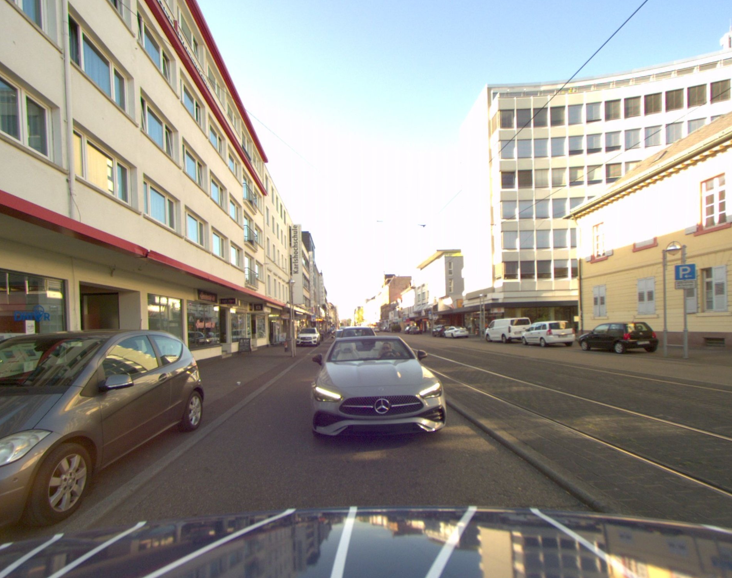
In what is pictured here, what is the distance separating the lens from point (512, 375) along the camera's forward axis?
404 inches

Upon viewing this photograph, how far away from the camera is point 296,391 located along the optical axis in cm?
930

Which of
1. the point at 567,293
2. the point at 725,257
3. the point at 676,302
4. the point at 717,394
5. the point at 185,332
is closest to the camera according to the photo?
the point at 717,394

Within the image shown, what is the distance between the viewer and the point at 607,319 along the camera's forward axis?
22.7 metres

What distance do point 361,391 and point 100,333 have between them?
37.7ft

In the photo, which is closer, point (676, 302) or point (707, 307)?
point (707, 307)

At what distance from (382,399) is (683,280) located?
50.5ft

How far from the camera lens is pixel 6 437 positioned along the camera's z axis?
248 cm

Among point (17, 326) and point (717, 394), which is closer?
point (17, 326)

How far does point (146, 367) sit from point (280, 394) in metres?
4.96

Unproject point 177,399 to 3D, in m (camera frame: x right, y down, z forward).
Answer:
(-2.64, 1.55, 4.69)

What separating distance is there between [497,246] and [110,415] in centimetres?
4089

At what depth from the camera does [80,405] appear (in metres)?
3.04

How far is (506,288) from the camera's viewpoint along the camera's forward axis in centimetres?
3810

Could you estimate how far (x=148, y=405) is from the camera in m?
4.05

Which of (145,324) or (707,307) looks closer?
(145,324)

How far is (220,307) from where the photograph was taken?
18.3m

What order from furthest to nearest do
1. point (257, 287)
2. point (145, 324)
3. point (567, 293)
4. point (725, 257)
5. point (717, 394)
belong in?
point (567, 293), point (257, 287), point (725, 257), point (145, 324), point (717, 394)

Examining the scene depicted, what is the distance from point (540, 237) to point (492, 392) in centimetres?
3535

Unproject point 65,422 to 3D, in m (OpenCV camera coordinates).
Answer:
(-2.62, 1.16, 2.86)

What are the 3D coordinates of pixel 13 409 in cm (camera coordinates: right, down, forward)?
(-297, 101, 276)

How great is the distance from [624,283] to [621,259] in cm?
153

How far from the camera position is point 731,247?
15.9m
